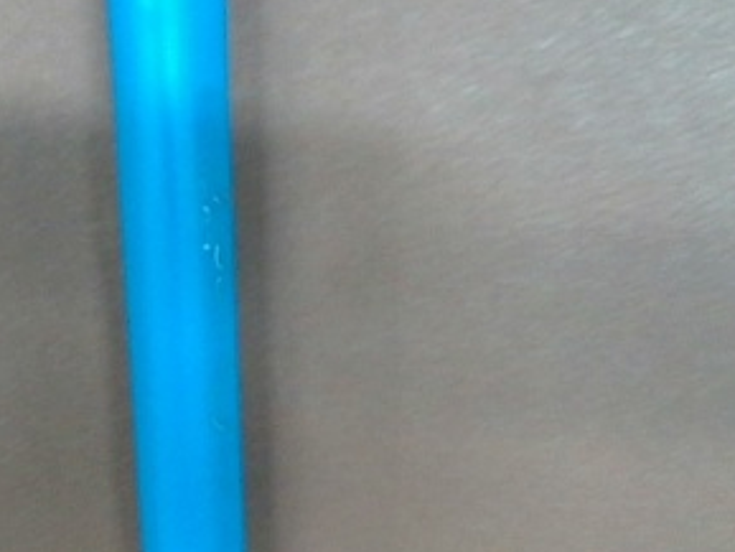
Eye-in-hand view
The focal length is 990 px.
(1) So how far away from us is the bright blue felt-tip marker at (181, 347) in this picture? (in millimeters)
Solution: 127 mm.
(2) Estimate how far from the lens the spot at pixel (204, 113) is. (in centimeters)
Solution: 12.4 cm.
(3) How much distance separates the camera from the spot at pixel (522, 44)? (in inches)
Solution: 5.5 in.
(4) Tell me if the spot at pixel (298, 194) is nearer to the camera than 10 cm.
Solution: No.
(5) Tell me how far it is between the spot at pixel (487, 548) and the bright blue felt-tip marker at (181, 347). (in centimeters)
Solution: 5.8 cm.
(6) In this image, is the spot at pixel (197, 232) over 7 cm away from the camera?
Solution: Yes.
